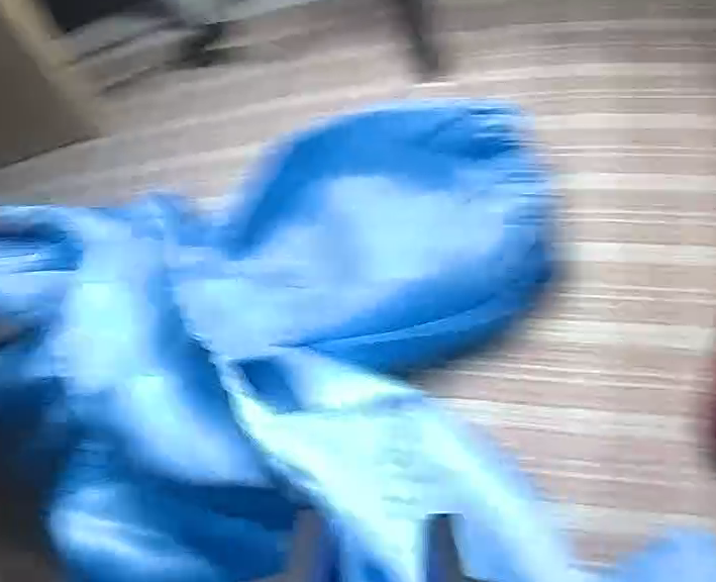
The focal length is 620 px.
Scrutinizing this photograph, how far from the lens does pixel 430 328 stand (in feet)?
0.890

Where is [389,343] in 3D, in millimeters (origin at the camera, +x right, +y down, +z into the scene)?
(14, 22, 268)

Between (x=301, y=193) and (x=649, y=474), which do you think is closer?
(x=649, y=474)

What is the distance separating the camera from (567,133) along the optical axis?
0.343 m

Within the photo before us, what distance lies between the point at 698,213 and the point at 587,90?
11.1 cm

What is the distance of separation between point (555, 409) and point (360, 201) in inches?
5.45

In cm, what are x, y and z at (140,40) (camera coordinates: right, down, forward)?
(-21.2, -25.1, 55.4)

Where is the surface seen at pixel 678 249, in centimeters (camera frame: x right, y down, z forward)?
(15.9, -2.5, 28.2)

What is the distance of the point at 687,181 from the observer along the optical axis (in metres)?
0.297

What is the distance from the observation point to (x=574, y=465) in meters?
0.255

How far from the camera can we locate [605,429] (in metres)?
0.257

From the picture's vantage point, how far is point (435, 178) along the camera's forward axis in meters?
0.297

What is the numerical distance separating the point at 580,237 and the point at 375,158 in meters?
0.112

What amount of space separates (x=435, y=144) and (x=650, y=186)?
0.119m

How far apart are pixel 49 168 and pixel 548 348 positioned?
0.488 meters

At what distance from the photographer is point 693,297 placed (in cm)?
26.7

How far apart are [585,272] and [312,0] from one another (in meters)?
0.350

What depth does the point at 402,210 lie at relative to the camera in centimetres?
29.6

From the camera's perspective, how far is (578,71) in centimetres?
36.2
